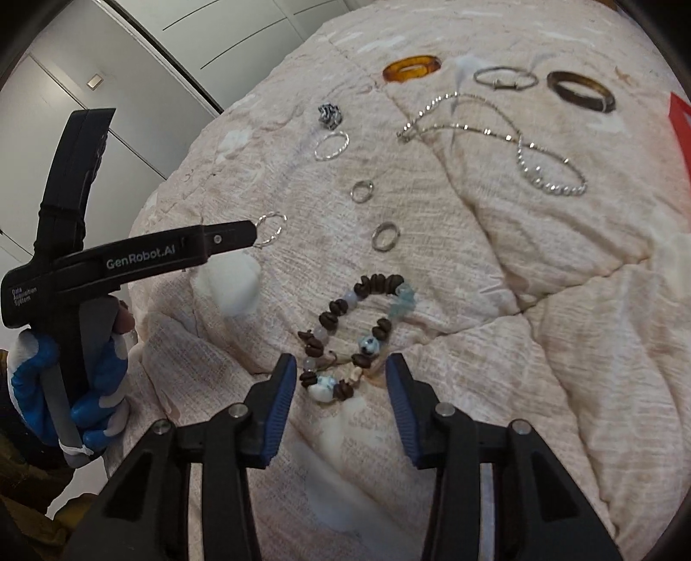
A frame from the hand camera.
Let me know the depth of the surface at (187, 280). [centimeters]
Around 23.7 centimeters.
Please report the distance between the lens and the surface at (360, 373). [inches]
Roughly 5.1 inches from the viewpoint.
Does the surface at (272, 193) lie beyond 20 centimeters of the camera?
yes
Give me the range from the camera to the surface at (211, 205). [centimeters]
About 29.4 centimeters from the camera.
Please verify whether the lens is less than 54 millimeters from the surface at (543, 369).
no
